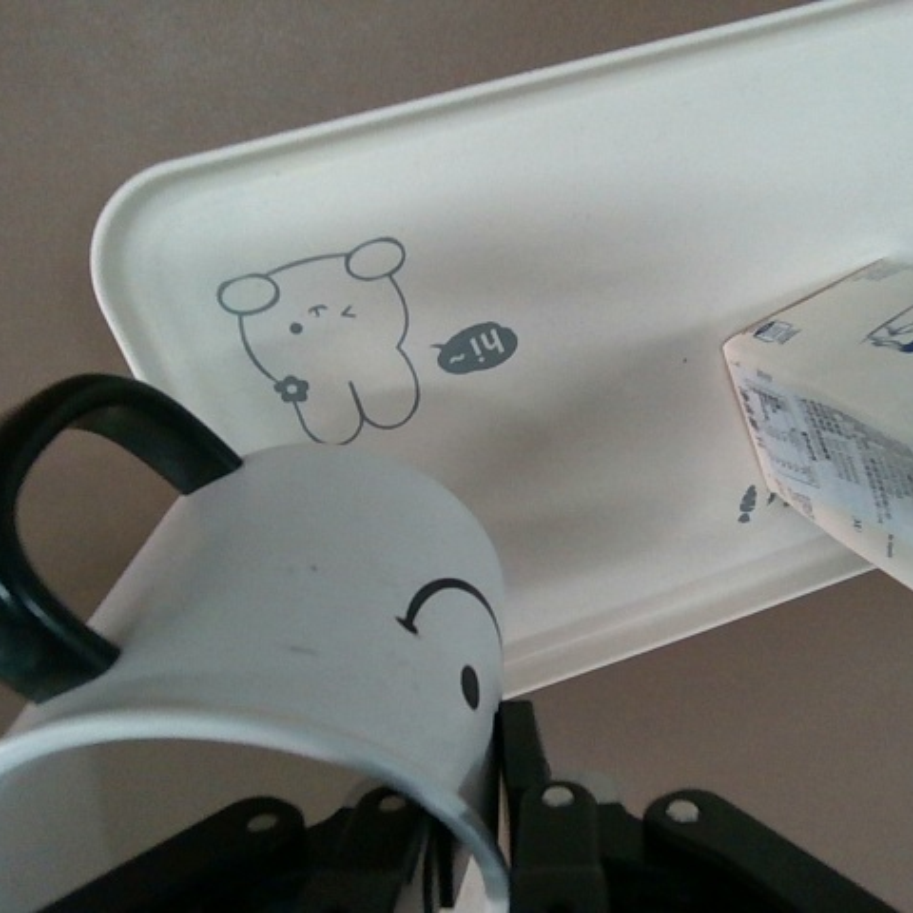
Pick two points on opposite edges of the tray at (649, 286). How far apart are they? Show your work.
Actual span ≈ 22.2 cm
Edge pixels: (532, 74), (673, 640)
Span in pixels = sqrt((673 - 532)^2 + (640 - 74)^2) = 583 px
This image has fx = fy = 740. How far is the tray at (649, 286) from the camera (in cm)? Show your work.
Distance from the camera = focal length * actual span / span in pixels = 740 * 22.2 / 583 = 28.2 cm
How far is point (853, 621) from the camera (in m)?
0.344
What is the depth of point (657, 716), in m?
0.339
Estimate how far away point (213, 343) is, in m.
0.232
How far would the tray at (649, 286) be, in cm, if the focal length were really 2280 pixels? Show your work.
Distance from the camera = focal length * actual span / span in pixels = 2280 * 22.2 / 583 = 86.8 cm
